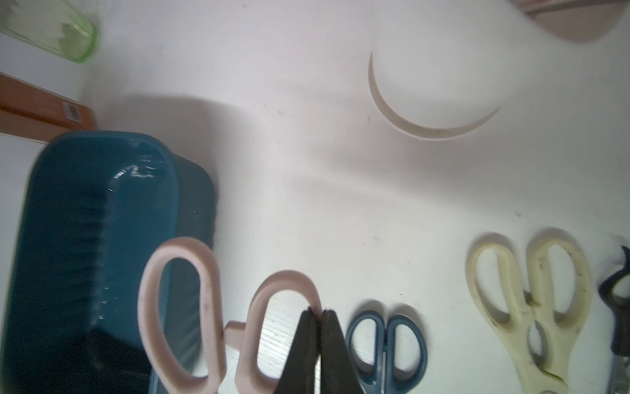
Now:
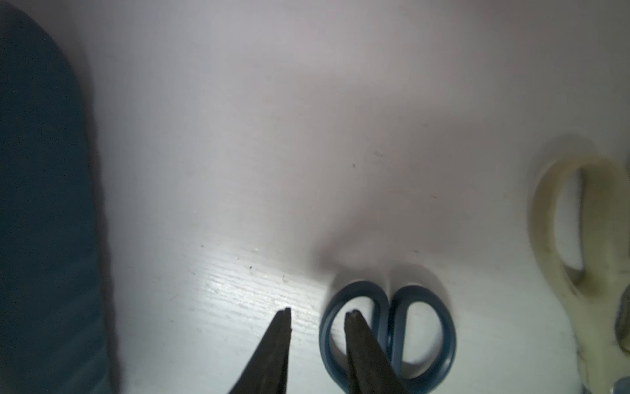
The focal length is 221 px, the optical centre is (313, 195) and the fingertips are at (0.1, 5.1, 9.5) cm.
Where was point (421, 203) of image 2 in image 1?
[401, 266]
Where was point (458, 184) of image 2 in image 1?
[422, 255]
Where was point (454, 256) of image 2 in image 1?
[424, 299]
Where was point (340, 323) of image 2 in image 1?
[356, 337]
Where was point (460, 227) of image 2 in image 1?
[426, 280]
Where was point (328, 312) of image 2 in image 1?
[348, 329]
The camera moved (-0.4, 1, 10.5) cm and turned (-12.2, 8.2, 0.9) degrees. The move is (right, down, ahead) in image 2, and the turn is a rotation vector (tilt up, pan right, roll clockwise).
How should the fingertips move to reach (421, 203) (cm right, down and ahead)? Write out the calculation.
Match in image 1: (401, 266)
Lens distortion: small
Without the rotation = (401, 266) rotated by (12.2, -8.2, -0.9) degrees = (364, 214)
Parallax in x = 364 − 421 = -57 px
Pixels from centre = 364 − 313 = 51 px
Depth = (focal length × move right − pixels from centre × move ahead) / parallax = (221 × (-0.4) − 51 × 10.5) / (-57) = (-88.4 − 535.5) / (-57) = -623.9 / (-57) = 10.9 cm
Right of the camera = (x − centre x) × depth / focal length = (421 − 313) × 10.9 / 221 = 5.3 cm
Down from the camera = (y − centre y) × depth / focal length = (203 − 195) × 10.9 / 221 = 0.4 cm
From the fingertips = (right, down, depth) − fingertips = (5.3, 0.4, 10.9) − (0.1, 5.1, 9.5) = (5.2, -4.7, 1.4) cm
Between the fingers? no
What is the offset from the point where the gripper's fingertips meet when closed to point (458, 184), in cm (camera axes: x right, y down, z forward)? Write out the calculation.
Match in image 1: (422, 255)
Lens distortion: small
Without the rotation = (422, 255) rotated by (12.2, -8.2, -0.9) degrees = (383, 203)
Parallax in x = 383 − 458 = -75 px
Pixels from centre = 383 − 313 = 70 px
Depth = (focal length × move right − pixels from centre × move ahead) / parallax = (221 × (-0.4) − 70 × 10.5) / (-75) = (-88.4 − 735) / (-75) = -823.4 / (-75) = 11.0 cm
Right of the camera = (x − centre x) × depth / focal length = (458 − 313) × 11.0 / 221 = 7.2 cm
Down from the camera = (y − centre y) × depth / focal length = (184 − 195) × 11.0 / 221 = -0.5 cm
From the fingertips = (right, down, depth) − fingertips = (7.2, -0.5, 11.0) − (0.1, 5.1, 9.5) = (7.1, -5.6, 1.5) cm
Between the fingers? no
